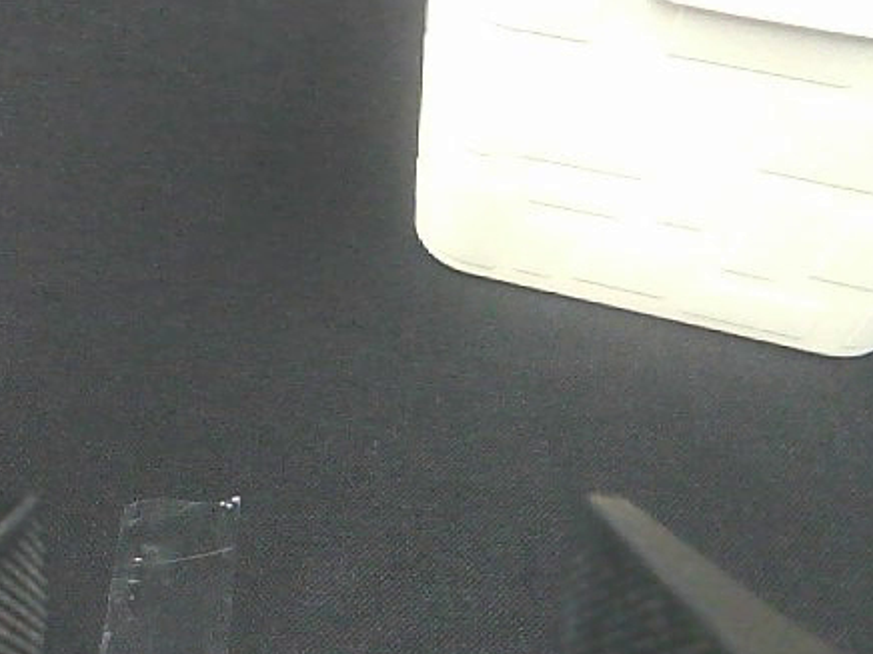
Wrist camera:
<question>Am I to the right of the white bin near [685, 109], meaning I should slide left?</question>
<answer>no</answer>
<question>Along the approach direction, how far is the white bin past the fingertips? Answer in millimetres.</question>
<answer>The white bin is 242 mm ahead.</answer>
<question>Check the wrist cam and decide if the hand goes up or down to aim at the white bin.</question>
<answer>The answer is up.</answer>
